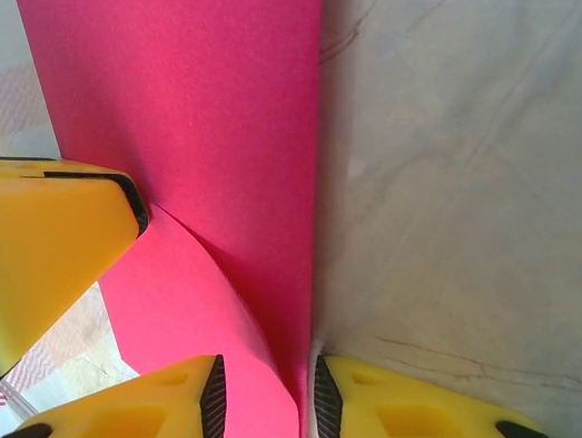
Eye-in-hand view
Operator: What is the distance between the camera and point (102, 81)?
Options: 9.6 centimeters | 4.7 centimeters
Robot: 9.6 centimeters
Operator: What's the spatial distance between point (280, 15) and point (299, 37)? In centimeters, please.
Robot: 0.4 centimeters.
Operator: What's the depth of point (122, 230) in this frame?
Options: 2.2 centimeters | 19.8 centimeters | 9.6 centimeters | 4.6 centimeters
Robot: 9.6 centimeters
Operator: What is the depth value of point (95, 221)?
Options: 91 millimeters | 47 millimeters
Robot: 91 millimeters
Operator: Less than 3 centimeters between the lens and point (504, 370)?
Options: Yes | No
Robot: No
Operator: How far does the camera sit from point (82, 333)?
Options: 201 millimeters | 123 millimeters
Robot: 201 millimeters
